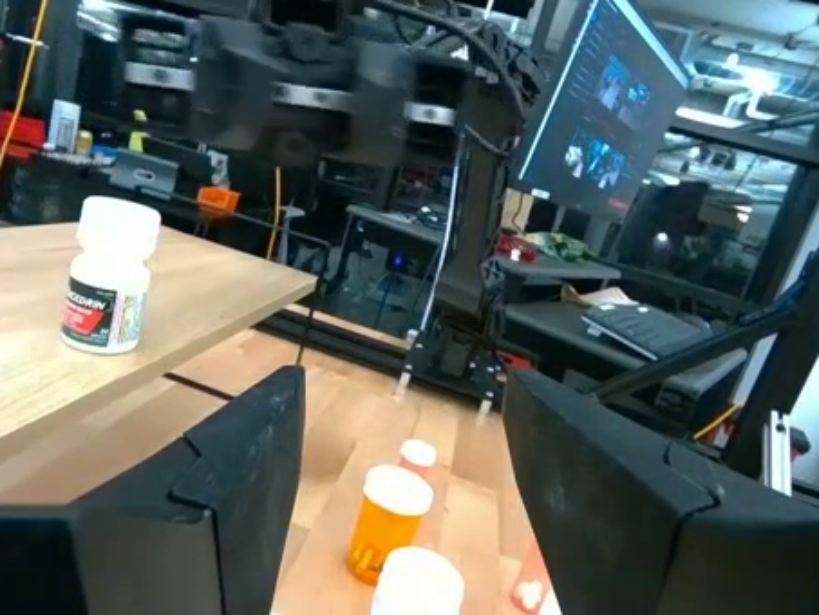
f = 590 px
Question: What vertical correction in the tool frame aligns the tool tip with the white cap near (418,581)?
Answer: 16.5 cm down.

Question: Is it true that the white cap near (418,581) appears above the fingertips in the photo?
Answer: No.

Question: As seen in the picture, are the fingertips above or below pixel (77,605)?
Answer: Above.

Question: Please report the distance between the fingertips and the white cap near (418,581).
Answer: 20.2 cm.

